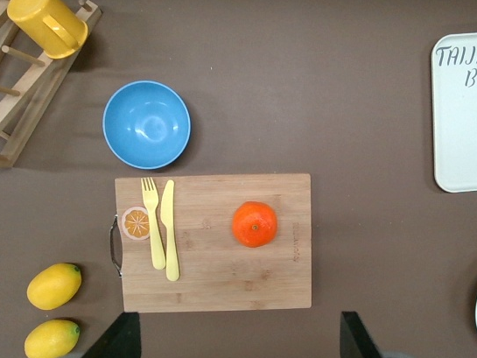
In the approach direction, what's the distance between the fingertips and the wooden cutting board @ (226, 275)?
about 41.4 cm
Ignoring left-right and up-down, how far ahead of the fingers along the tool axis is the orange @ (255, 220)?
about 35.6 cm
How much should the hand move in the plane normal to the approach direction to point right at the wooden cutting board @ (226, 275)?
left 5.4 cm and down 12.0 cm
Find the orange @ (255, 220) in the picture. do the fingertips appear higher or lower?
lower
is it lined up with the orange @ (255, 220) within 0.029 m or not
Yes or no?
yes
